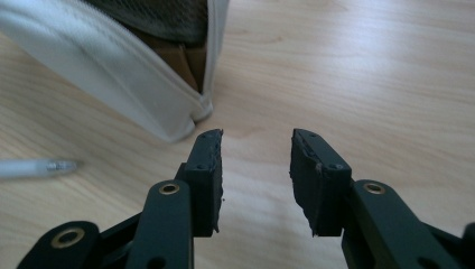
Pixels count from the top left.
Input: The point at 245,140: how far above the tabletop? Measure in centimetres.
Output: 0.0 centimeters
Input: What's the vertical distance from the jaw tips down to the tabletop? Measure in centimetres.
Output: 4.1 centimeters
